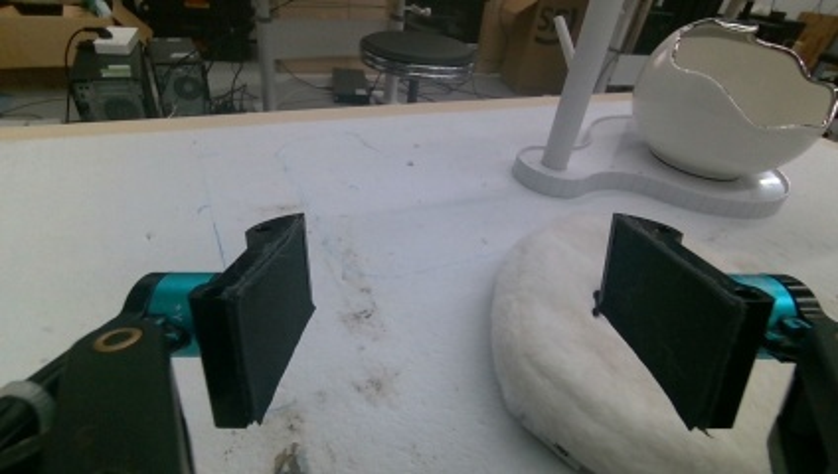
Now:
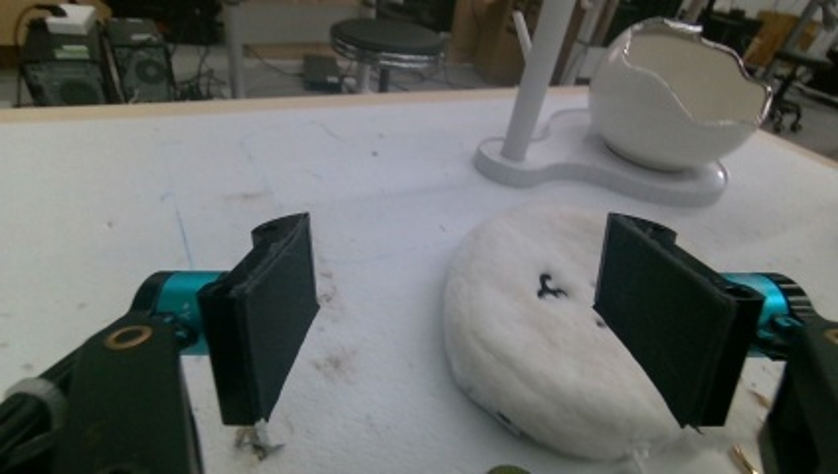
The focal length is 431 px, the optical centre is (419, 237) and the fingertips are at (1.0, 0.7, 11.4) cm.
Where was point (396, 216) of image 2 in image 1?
[435, 228]
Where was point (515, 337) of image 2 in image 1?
[572, 360]
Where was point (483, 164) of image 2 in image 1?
[523, 174]
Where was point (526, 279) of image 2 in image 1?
[579, 296]
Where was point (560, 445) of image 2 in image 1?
out of view
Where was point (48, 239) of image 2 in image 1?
[89, 252]
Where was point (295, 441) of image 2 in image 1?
[336, 470]
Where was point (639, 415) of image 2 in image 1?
[722, 456]
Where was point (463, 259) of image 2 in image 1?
[510, 275]
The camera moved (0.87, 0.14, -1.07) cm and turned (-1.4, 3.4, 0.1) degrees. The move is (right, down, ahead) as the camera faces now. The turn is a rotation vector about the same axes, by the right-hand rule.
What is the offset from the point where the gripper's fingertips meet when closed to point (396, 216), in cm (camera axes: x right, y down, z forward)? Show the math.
Same point in image 1: (435, 228)
Lens distortion: small
Corrected for the turn = (435, 228) rotated by (1.4, -3.4, -0.1) degrees = (409, 217)
Parallax in x = 409 - 396 = 13 px
Pixels from centre = 409 - 419 = -10 px
Depth = (focal length * move right - pixels from centre * move ahead) / parallax = (431 * 0.87 - (-10) * (-1.07)) / 13 = (374.97 - 10.7) / 13 = 364.27 / 13 = 28.0 cm
Right of the camera = (x - centre x) * depth / focal length = (396 - 419) * 28.0 / 431 = -1.5 cm
Down from the camera = (y - centre y) * depth / focal length = (216 - 237) * 28.0 / 431 = -1.4 cm
Offset = (right, down, depth) - fingertips = (-1.5, -1.4, 28.0) - (1.0, 0.7, 11.4) = (-2.5, -2.1, 16.6) cm
If I closed now, would that point be between the fingertips? no
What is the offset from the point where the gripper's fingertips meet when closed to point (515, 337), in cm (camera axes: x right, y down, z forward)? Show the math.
Same point in image 1: (572, 360)
Lens distortion: small
Corrected for the turn = (572, 360) rotated by (1.4, -3.4, -0.1) degrees = (543, 346)
Parallax in x = 543 - 515 = 28 px
Pixels from centre = 543 - 419 = 124 px
Depth = (focal length * move right - pixels from centre * move ahead) / parallax = (431 * 0.87 - 124 * (-1.07)) / 28 = (374.97 - (-132.68)) / 28 = 507.65 / 28 = 18.1 cm
Right of the camera = (x - centre x) * depth / focal length = (515 - 419) * 18.1 / 431 = 4.0 cm
Down from the camera = (y - centre y) * depth / focal length = (337 - 237) * 18.1 / 431 = 4.2 cm
Offset = (right, down, depth) - fingertips = (4.0, 4.2, 18.1) - (1.0, 0.7, 11.4) = (3.0, 3.5, 6.7) cm
If I closed now, would that point be between the fingertips? no
